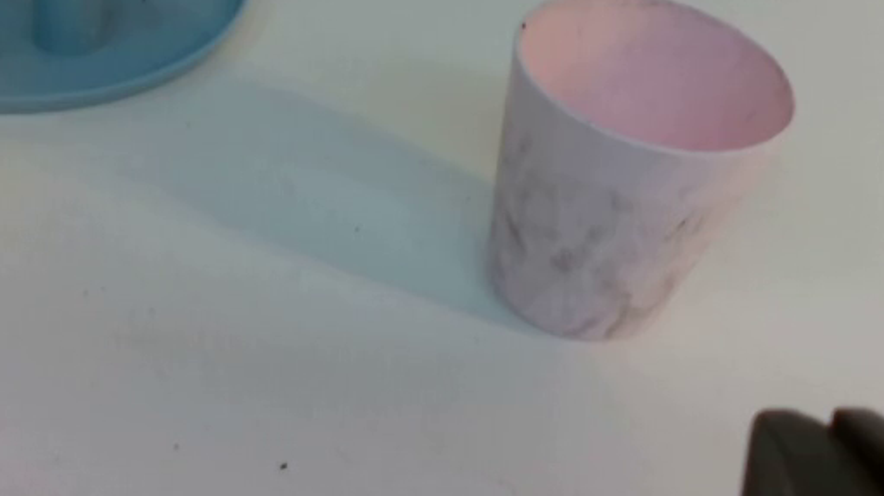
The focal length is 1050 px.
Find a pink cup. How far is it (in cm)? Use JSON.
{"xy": [647, 113], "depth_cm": 35.2}
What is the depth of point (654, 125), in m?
0.353
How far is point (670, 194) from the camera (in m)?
0.282
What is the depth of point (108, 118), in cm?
37.9
